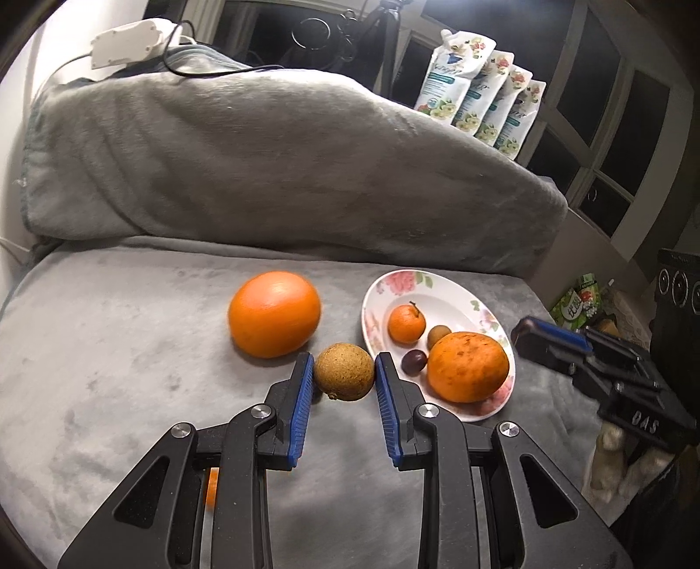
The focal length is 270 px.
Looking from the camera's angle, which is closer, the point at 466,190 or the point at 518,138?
the point at 466,190

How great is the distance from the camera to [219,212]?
25.4 cm

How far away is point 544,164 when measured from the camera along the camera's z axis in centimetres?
115.9

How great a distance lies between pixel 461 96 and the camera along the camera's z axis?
35.5cm

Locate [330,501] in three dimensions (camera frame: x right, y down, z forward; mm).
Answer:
(-10, 141, 139)

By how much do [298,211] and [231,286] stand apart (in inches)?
4.02

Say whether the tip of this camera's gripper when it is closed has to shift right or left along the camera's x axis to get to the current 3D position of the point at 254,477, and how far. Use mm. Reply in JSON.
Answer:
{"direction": "left", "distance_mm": 23}

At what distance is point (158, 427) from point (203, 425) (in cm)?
3.6

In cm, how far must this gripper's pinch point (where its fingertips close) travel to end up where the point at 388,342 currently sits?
12.2

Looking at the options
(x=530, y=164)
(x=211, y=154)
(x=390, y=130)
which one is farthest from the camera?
(x=530, y=164)

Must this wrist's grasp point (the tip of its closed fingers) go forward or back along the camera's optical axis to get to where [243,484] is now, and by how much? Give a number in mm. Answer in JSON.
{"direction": "back", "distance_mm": 81}

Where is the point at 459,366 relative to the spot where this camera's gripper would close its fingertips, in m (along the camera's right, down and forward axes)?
(0.089, 0.023, 0.058)

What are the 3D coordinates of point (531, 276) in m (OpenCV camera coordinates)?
(0.429, -0.032, 0.508)

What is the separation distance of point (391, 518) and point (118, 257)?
0.362 metres

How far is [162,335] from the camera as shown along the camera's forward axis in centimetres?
18.9

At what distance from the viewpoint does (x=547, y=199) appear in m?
0.344

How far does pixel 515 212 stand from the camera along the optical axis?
0.352 m

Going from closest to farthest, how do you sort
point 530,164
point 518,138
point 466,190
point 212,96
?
point 212,96 < point 466,190 < point 518,138 < point 530,164

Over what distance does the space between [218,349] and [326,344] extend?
0.311 ft

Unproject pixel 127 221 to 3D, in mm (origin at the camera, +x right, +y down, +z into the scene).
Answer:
(-251, -81, 229)

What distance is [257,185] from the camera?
0.777 ft

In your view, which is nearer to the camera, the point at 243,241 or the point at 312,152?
the point at 312,152

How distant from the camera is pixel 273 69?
7.59 inches

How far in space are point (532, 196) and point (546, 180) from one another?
0.112 m

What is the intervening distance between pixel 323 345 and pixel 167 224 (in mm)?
222

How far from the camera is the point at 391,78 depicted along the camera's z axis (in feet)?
0.912
